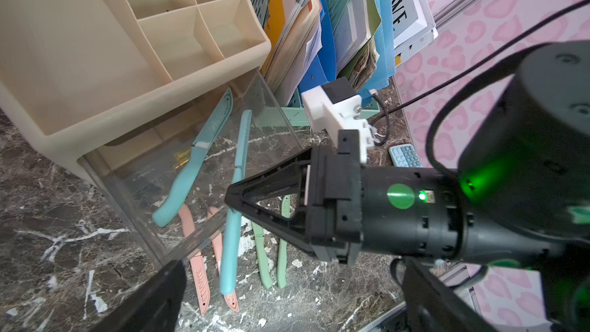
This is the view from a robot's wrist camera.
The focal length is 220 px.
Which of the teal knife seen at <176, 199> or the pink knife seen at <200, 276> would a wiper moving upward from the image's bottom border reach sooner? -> The pink knife.
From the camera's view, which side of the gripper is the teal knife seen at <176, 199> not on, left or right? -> Right.
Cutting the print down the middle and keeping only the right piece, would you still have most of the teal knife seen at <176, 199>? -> No.
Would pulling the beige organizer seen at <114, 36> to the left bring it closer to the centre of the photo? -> No.
